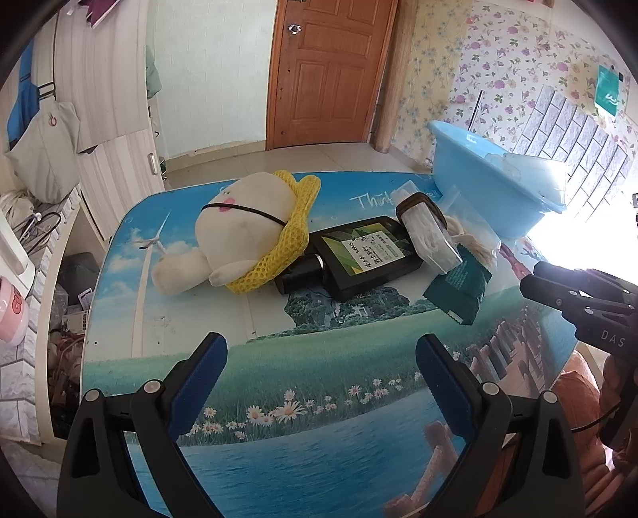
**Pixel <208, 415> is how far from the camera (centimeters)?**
11.2

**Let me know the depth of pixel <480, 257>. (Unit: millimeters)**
219

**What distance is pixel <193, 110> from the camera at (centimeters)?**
107.8

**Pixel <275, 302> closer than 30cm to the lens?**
yes

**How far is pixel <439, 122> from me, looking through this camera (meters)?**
0.316

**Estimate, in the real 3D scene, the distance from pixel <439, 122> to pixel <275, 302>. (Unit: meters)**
0.375

